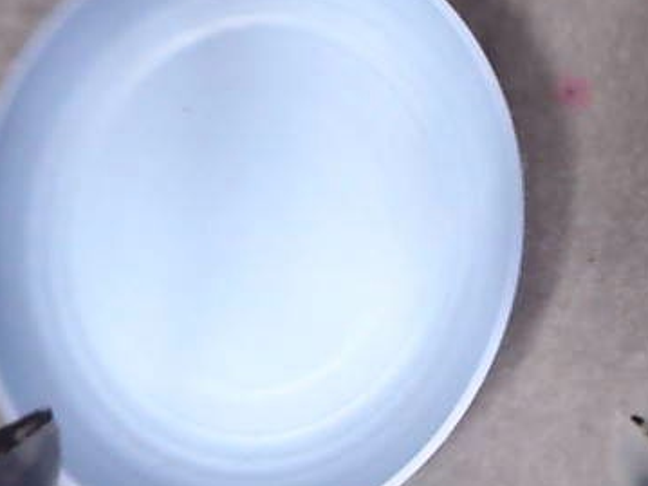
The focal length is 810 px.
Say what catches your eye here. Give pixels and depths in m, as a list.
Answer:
- blue plate (242,228): 0.285 m

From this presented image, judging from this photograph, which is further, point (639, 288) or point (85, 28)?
point (85, 28)

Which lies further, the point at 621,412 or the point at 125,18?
the point at 125,18

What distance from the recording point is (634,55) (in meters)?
0.242

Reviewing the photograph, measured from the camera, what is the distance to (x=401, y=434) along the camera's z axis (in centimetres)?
25.5

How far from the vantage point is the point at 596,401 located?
0.237 m

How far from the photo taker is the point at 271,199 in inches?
11.10

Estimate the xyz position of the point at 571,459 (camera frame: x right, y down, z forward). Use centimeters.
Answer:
(7.4, 6.5, 23.8)

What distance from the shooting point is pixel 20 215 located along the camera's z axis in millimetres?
318

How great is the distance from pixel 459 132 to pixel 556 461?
0.348 ft

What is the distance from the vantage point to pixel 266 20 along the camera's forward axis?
0.951 ft

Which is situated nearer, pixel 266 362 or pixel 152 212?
pixel 266 362

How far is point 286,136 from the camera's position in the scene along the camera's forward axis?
283 mm

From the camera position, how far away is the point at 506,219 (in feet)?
0.819

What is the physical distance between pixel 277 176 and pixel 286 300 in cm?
4.3

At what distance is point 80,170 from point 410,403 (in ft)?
0.504

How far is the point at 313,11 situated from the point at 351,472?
0.155 metres

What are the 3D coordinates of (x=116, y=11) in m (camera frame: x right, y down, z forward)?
(-0.077, -0.085, 0.309)
